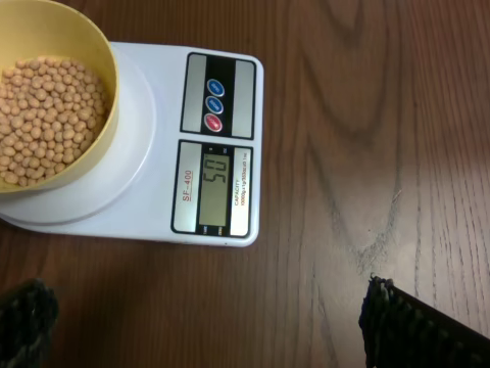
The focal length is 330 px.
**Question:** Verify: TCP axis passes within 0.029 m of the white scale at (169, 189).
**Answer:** no

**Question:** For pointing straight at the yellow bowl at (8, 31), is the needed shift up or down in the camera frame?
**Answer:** Go up.

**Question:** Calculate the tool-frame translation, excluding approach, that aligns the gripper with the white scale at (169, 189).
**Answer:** Move the gripper 0.029 m to the left and 0.035 m down.

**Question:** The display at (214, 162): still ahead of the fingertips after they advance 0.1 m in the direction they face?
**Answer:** yes

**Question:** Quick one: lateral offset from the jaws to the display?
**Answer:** Just about 0.003 m to the right.

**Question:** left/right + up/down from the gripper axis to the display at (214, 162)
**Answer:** To center the display at (214, 162) on the tool axis, the gripper moves 0.003 m to the right and 0.021 m down.

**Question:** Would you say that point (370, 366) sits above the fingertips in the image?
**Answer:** No.

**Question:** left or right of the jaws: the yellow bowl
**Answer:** It's left for the yellow bowl.

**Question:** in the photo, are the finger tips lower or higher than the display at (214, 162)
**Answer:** The finger tips are lower in the photo.

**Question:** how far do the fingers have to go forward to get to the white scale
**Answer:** 0.138 m ahead.

